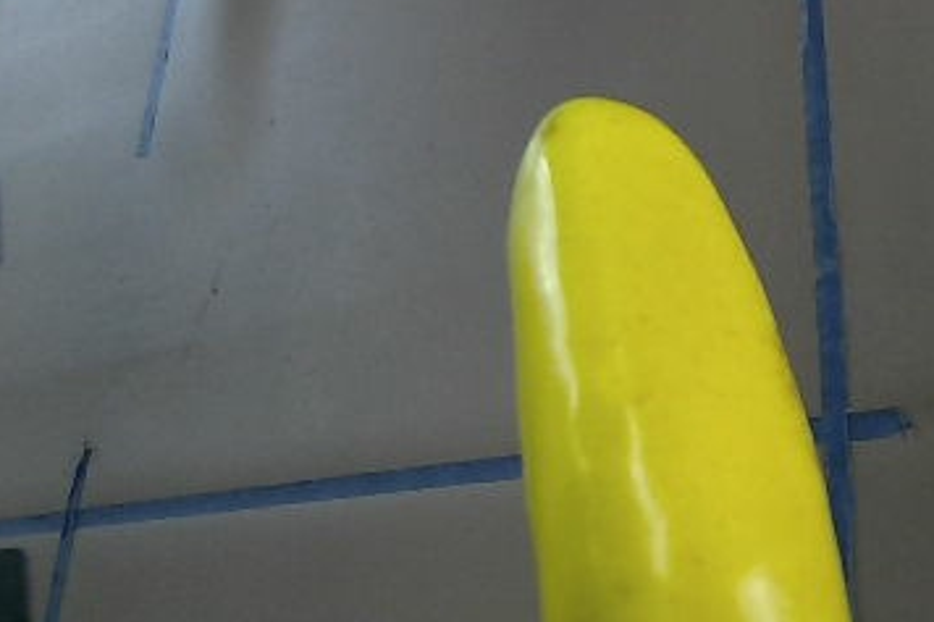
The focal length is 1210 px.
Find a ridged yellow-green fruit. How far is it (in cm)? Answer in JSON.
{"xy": [696, 618], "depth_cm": 13.0}
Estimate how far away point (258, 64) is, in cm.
65.6
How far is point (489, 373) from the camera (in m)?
0.50
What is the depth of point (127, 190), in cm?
67.6
